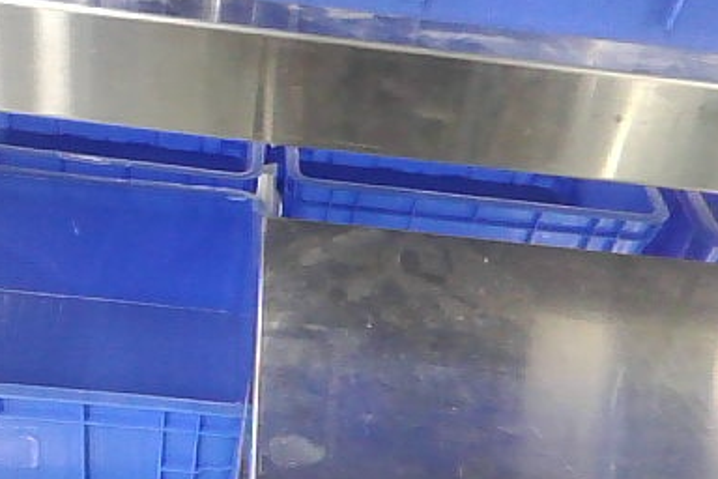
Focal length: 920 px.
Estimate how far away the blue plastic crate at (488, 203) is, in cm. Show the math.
True size: about 41.0 cm
Endpoints: (283, 181), (663, 222)
Size in the image = sqrt((663 - 283)^2 + (222 - 181)^2) = 382 px
Depth = focal length * true size / size in the image = 920 * 41.0 / 382 = 98.7 cm
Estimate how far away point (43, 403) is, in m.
0.73
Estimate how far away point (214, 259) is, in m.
1.04
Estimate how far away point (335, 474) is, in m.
0.38
